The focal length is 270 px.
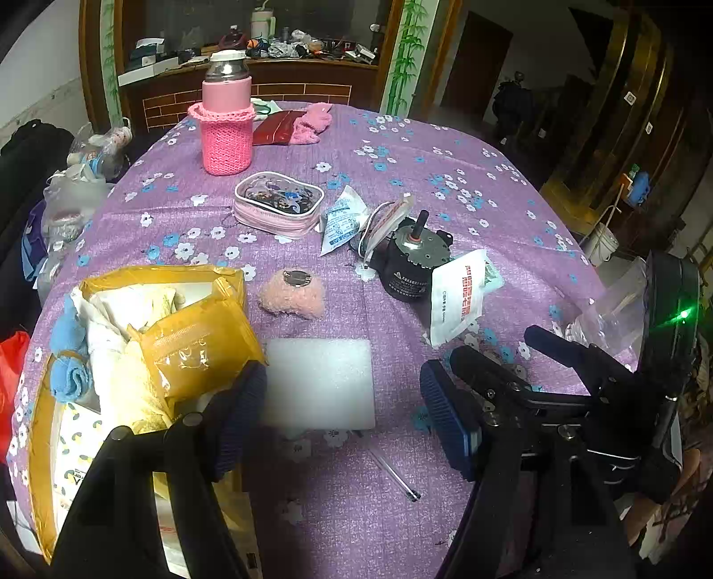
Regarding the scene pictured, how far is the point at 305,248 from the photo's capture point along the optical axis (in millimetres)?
286

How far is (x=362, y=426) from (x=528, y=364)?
0.198m

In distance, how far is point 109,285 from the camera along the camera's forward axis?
194 millimetres

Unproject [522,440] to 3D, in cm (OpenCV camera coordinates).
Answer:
(5.4, 4.5, 6.1)

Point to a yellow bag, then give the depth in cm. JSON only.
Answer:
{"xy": [195, 348], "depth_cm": 13.6}

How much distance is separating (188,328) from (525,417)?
0.577ft

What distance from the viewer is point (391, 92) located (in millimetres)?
1075

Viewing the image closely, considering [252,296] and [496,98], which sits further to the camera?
[496,98]

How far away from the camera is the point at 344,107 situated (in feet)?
1.820

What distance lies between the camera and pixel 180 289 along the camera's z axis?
0.687 ft

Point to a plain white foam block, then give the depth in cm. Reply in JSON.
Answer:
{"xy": [319, 382], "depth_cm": 18.2}

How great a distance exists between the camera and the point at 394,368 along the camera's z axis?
21.9cm

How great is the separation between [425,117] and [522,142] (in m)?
2.107

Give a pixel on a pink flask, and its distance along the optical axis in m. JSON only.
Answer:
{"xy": [226, 95], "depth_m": 0.256}

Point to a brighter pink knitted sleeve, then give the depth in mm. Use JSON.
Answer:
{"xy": [226, 142], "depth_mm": 306}

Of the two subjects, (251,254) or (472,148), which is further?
(472,148)

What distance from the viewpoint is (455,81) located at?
3.065m

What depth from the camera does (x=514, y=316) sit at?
0.907 feet

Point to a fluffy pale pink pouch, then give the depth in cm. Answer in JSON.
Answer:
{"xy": [292, 298], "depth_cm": 22.0}

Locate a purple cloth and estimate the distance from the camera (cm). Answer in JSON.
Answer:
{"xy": [401, 147], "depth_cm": 48.9}

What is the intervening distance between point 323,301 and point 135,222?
0.266 meters

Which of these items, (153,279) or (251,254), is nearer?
(153,279)

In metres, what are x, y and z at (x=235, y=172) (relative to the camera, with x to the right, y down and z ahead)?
(-0.154, -0.173, 0.351)
